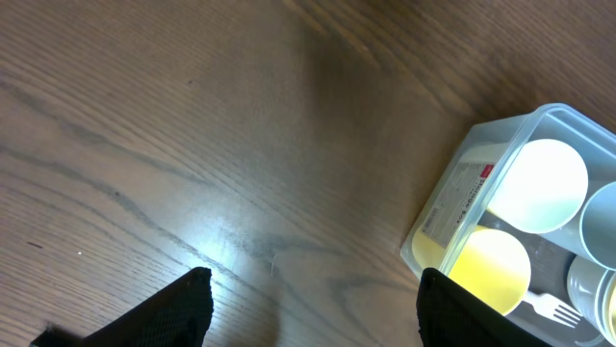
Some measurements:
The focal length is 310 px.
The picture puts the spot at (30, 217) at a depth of 29.2 centimetres.
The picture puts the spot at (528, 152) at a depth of 24.2 centimetres.
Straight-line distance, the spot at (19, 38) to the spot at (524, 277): 47.6 centimetres.
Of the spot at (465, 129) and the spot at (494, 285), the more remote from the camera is the spot at (465, 129).
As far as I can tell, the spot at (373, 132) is 31.5 centimetres from the camera.
